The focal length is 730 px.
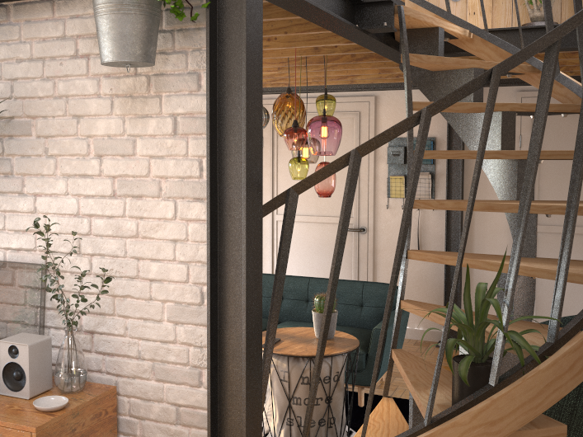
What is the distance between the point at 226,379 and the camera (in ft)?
7.88

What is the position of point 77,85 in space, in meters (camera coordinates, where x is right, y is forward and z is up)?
(-0.77, 2.56, 0.48)

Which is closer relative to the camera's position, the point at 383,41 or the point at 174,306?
the point at 174,306

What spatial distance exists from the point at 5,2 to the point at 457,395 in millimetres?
2179

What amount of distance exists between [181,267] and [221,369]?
365 mm

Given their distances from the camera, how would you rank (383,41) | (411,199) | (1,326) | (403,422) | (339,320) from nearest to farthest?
(411,199)
(1,326)
(403,422)
(383,41)
(339,320)

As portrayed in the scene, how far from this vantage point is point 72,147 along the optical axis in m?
2.59

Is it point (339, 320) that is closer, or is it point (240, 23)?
point (240, 23)

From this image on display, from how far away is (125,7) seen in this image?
2162 millimetres

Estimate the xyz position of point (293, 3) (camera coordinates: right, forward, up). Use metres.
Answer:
(0.01, 2.74, 0.81)

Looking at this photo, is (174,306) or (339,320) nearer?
(174,306)

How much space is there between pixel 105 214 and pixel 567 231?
1.59m

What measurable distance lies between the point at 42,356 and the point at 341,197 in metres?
4.95

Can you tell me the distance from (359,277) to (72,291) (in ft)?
15.6

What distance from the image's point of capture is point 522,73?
4036 millimetres

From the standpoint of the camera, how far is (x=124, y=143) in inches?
98.8

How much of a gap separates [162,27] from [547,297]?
202 inches

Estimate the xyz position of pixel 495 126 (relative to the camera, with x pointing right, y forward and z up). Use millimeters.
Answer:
(988, 3622, 449)

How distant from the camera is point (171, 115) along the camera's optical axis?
2.43m

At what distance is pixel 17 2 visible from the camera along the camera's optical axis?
2.62 m

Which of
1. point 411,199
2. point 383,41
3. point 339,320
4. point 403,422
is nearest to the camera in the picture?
point 411,199

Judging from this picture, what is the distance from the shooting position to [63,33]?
2562 mm

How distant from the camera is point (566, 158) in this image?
3363 millimetres
